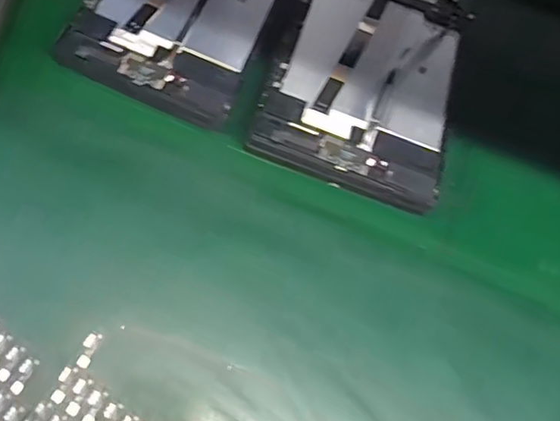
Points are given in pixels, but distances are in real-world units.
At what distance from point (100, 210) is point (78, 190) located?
28mm

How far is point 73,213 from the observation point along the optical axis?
468mm

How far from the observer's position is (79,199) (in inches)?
18.39

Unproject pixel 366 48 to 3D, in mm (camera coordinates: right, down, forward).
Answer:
(71, -141, 487)

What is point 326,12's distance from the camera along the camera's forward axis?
49.5cm

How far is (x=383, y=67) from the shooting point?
48.2 cm

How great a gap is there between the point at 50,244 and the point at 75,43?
0.170 meters

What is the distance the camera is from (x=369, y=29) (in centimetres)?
49.7

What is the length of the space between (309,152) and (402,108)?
0.291 feet

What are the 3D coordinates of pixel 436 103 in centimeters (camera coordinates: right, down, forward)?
(12.6, -9.3, 49.0)

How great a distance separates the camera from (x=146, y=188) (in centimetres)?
49.6

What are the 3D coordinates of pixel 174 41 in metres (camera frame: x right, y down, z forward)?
(-0.088, -0.141, 0.444)

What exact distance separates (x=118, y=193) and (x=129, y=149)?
41mm

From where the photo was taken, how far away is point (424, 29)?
0.513 metres

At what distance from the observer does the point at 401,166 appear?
0.459 m

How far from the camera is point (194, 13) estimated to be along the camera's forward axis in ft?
1.506
